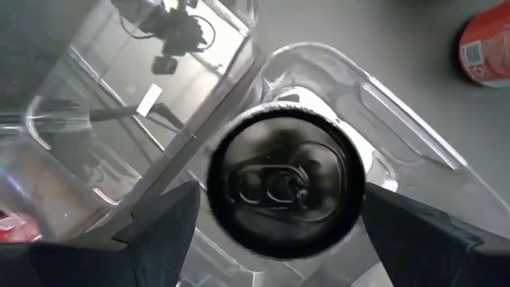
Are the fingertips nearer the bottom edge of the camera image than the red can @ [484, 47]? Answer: yes
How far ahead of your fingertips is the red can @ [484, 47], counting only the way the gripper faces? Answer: 105 millimeters
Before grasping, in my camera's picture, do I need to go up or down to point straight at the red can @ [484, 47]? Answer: up
